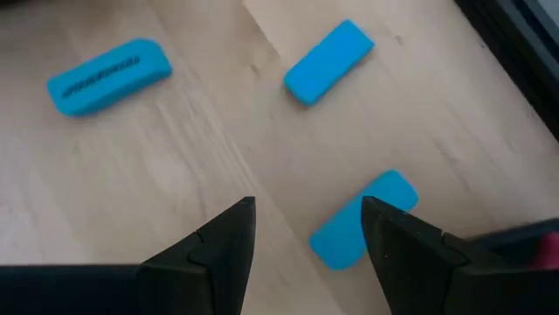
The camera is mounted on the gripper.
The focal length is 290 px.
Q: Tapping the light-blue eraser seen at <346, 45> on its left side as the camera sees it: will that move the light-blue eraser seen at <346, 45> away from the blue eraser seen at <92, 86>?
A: Yes
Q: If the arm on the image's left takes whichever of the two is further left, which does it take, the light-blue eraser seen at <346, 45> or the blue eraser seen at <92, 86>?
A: The blue eraser
